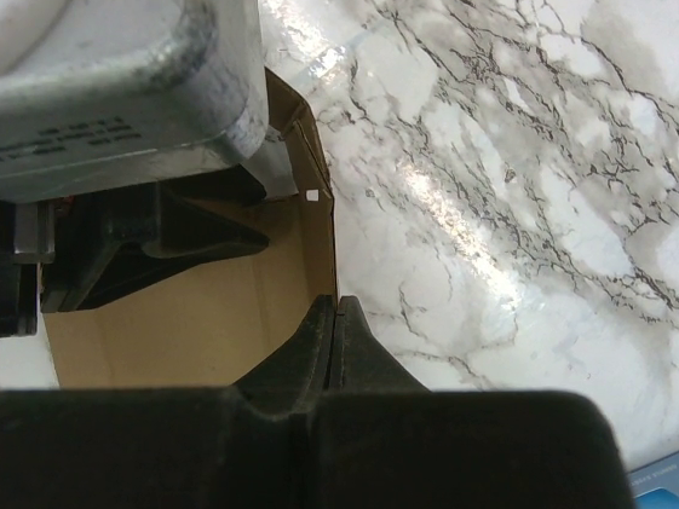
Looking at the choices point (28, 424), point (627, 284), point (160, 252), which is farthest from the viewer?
point (627, 284)

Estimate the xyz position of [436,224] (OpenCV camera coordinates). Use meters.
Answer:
(0.049, -0.015, 0.236)

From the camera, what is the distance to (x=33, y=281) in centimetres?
15.1

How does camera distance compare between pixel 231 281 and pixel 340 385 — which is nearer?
pixel 340 385

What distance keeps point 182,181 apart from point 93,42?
14.0 cm

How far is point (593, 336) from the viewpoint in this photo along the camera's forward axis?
254mm

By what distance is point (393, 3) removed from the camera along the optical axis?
0.211 m

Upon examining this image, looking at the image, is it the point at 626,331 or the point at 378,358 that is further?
the point at 626,331

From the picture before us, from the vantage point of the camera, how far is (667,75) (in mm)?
222

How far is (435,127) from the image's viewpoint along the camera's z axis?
225 mm

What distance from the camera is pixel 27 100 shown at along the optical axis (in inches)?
2.17

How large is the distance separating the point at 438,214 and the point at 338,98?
0.074 metres

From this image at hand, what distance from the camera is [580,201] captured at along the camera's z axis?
23.6cm

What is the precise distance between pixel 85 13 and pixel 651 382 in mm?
310

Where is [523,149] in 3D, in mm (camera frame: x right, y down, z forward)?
(90, -52, 228)

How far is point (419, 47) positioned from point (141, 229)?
16.5 cm

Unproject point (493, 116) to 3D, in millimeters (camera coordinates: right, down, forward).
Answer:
(74, -67, 224)

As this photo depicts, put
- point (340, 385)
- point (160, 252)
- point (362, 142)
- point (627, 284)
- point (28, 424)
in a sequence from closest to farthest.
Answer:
point (28, 424) < point (340, 385) < point (160, 252) < point (362, 142) < point (627, 284)

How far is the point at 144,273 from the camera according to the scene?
0.587 ft

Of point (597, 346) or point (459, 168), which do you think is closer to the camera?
point (459, 168)

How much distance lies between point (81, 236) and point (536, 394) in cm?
11.5

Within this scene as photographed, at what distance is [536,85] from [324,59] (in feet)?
0.334

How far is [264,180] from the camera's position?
22.8cm
